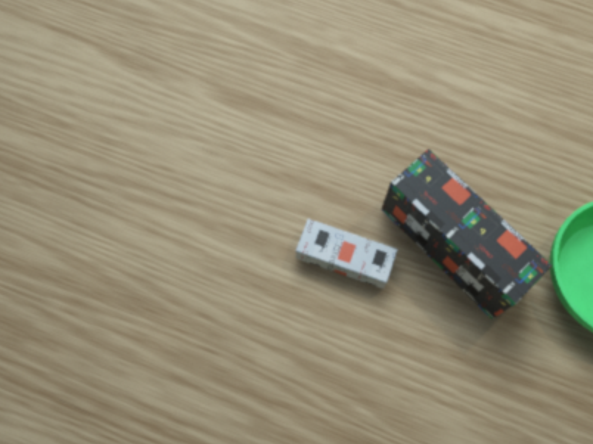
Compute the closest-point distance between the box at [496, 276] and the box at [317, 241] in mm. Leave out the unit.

23

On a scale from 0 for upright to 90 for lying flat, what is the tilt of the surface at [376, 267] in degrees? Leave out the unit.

90

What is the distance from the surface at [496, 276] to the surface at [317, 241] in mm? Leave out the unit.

151

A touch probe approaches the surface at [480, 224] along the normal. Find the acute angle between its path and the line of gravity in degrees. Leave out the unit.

0

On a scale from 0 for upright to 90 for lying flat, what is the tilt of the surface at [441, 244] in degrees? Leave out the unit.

1

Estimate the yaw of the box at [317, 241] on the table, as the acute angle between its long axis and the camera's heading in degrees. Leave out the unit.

68

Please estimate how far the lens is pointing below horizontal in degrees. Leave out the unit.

72

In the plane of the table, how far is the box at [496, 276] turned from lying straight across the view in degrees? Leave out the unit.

48

